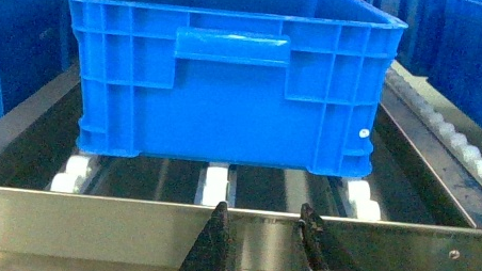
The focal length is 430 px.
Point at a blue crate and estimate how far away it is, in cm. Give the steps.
Location: (236, 70)
Edges: (79, 49), (384, 77)
Apparent size = √((384 - 79)² + (77 - 49)²) = 306 px
Real size ≈ 28.3 cm
Distance from the camera = focal length × real size / apparent size = 430 × 28.3 / 306 = 39.8 cm
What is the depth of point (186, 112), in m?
0.417
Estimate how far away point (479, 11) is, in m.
0.632
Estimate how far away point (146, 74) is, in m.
0.398
